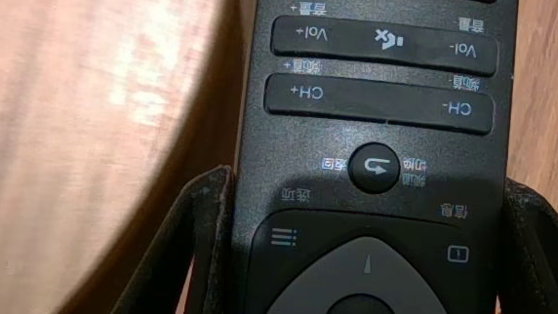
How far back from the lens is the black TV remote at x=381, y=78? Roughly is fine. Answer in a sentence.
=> The z-distance from the camera to the black TV remote at x=381, y=78 is 10 centimetres.
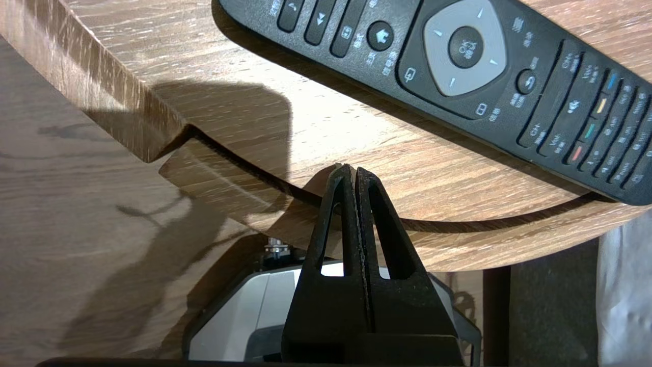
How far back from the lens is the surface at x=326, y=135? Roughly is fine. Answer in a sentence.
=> The z-distance from the camera to the surface at x=326, y=135 is 13 centimetres.
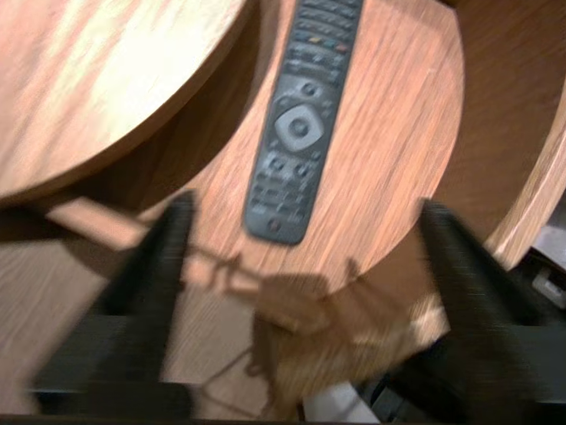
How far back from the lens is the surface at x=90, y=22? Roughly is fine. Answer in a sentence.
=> The z-distance from the camera to the surface at x=90, y=22 is 19 centimetres.
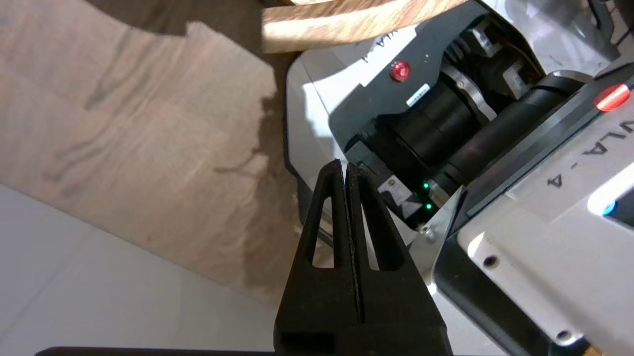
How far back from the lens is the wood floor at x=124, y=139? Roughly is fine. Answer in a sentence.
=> The z-distance from the camera to the wood floor at x=124, y=139 is 70 centimetres.
